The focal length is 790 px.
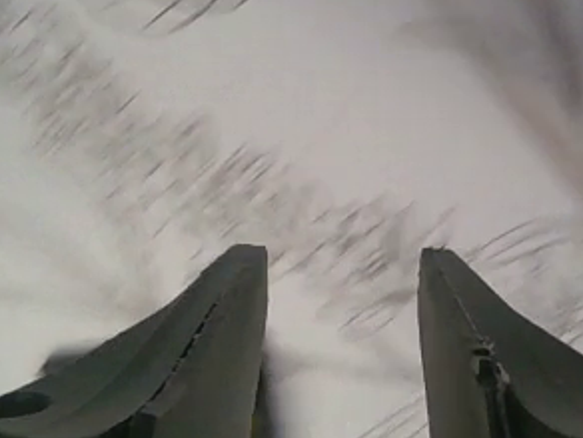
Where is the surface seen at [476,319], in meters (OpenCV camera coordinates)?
(0.025, 0.013, 0.104)

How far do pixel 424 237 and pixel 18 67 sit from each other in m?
0.13

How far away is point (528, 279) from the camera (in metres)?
0.25

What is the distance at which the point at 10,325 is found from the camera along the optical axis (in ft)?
0.83

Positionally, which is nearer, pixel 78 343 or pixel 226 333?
pixel 226 333

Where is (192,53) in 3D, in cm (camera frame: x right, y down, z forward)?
(-2.9, -4.9, 23.1)

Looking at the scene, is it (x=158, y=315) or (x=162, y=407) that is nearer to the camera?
(x=162, y=407)

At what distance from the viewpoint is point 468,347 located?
9.4 cm

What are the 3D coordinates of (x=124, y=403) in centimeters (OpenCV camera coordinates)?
(-1.6, 1.7, 7.7)

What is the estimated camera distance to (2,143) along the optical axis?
9.41 inches

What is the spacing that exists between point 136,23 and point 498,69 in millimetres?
108

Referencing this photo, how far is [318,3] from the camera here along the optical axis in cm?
22.7

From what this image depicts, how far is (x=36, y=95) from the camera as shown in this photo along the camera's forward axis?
9.25 inches

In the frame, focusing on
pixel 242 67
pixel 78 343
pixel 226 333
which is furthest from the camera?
pixel 78 343

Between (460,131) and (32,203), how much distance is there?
0.13 m

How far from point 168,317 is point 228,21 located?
5.55 inches

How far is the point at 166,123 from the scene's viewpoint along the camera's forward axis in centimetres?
23.7

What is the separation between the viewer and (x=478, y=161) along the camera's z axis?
23.9 cm

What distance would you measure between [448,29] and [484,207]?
0.185 ft

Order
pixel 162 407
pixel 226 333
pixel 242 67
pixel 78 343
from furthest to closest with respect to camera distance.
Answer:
pixel 78 343, pixel 242 67, pixel 226 333, pixel 162 407

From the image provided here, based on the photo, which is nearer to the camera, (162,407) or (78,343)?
(162,407)

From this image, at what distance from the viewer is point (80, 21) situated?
229 millimetres

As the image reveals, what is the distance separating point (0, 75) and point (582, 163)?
0.18 m
